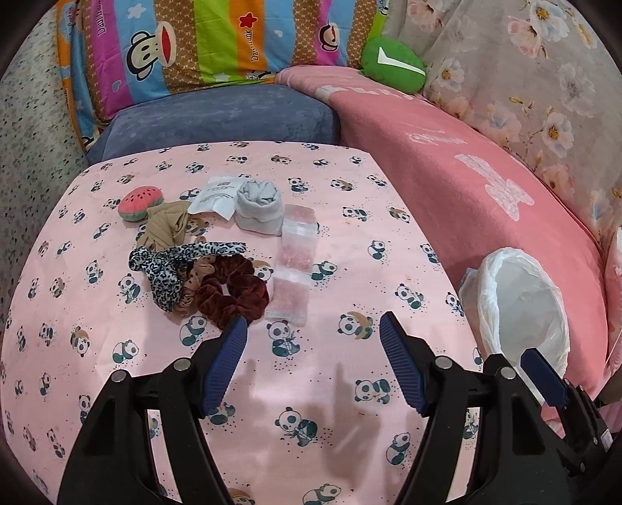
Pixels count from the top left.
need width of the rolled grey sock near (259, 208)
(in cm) 5.4 cm.
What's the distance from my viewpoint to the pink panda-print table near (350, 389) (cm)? 18.5 cm.
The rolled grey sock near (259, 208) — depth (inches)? 9.6 in.
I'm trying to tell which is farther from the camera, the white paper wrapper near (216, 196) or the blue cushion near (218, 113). The blue cushion.
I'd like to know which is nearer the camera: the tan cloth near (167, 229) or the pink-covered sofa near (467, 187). The tan cloth.
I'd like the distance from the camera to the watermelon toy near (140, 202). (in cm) 24.2 cm.
